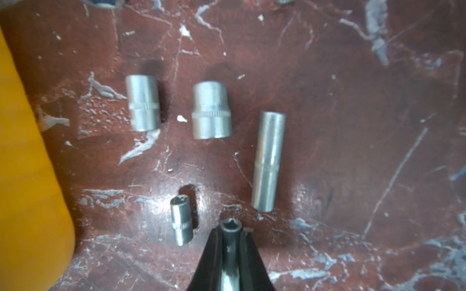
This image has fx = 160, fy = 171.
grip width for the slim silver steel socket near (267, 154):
1.2 centimeters.
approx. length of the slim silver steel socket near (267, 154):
4.6 centimeters.
